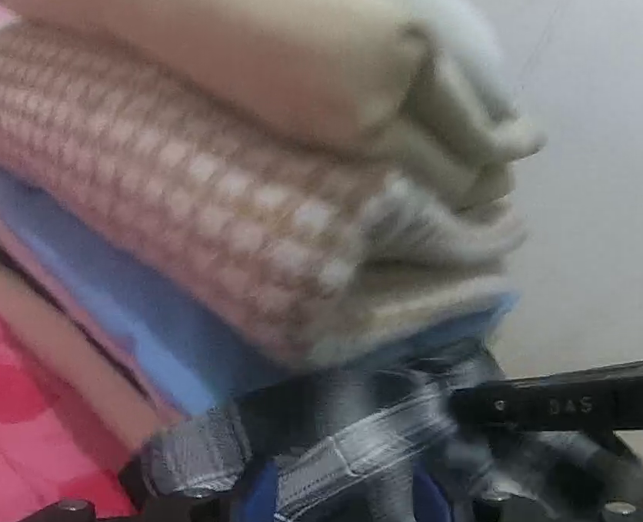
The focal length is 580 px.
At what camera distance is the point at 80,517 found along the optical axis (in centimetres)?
8.3

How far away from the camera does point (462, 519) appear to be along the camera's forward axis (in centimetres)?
9.1

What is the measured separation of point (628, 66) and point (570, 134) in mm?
174

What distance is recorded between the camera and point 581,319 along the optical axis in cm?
93.6

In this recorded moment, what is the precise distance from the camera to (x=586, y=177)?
928mm

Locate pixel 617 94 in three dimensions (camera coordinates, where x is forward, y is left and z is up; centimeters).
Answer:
(89.1, -51.8, 31.2)

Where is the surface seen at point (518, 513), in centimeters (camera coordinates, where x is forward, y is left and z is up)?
(8.7, -3.4, -4.3)

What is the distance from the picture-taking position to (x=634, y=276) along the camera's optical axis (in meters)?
0.885

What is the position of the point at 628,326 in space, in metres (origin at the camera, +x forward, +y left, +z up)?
(0.892, -0.537, -0.103)

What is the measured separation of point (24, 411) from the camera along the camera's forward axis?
20.8 cm

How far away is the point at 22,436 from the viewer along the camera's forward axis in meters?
0.196

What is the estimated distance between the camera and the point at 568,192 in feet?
3.106

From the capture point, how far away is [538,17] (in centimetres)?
96.0

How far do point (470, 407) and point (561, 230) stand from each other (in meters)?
0.823
